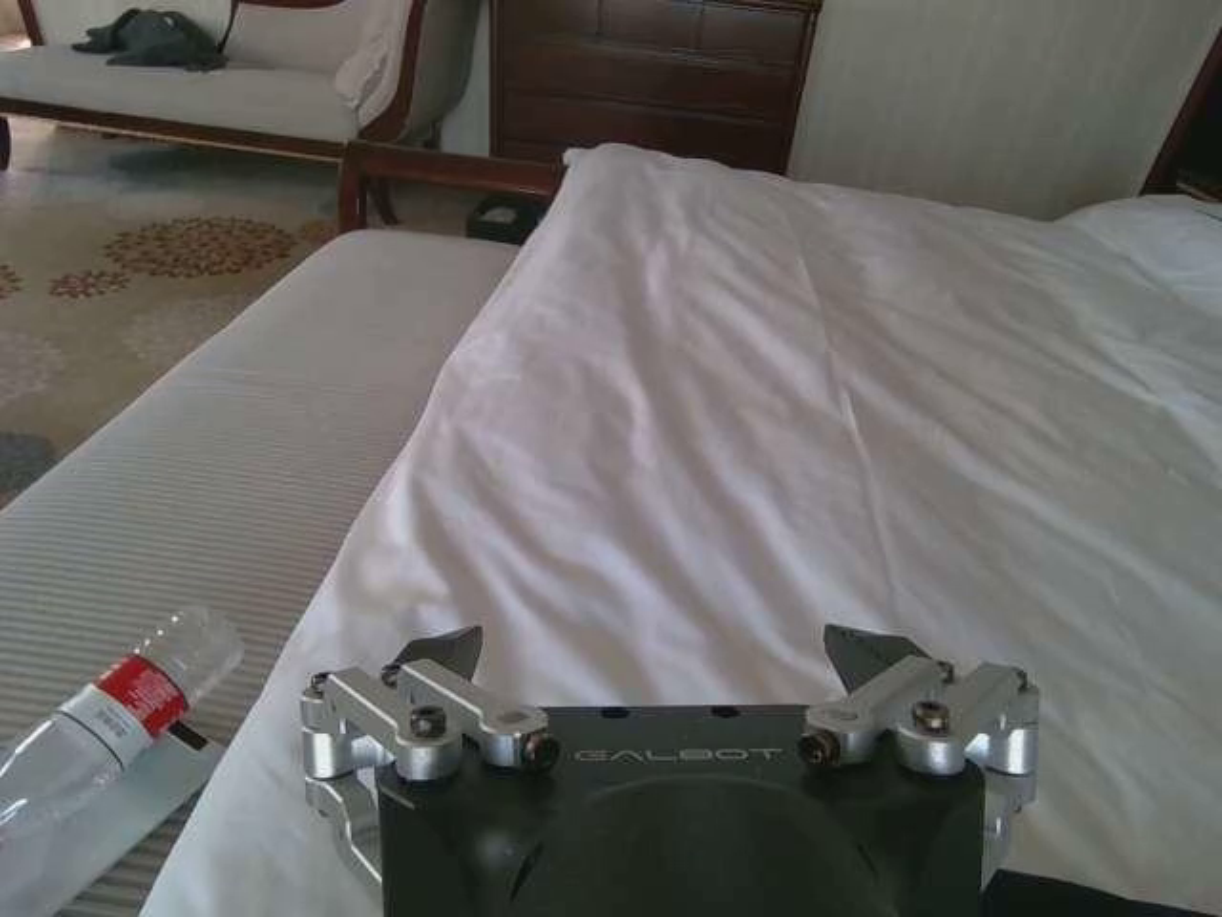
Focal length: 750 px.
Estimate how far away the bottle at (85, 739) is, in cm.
50.3
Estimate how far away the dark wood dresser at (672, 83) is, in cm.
276.7
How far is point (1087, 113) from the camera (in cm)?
305.3
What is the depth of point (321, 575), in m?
0.728
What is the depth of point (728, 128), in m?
2.816
